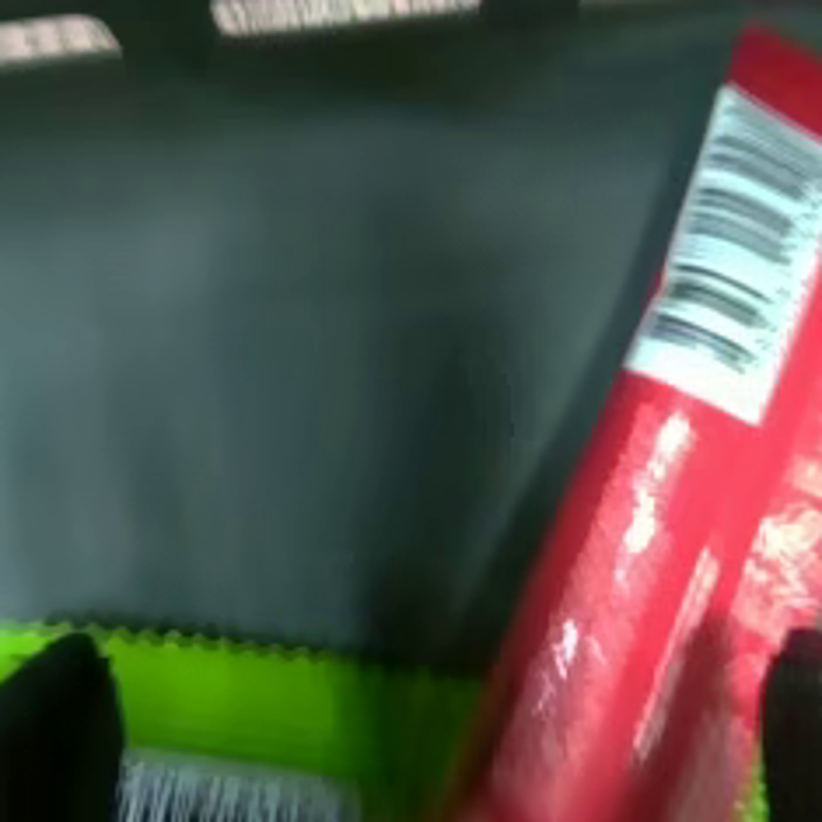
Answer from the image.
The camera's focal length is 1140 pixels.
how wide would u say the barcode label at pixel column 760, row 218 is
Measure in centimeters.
Approx. 1.5 cm.
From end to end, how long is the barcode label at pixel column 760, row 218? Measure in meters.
Approx. 0.031 m.
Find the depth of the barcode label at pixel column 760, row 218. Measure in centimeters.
Approx. 12.1 cm.
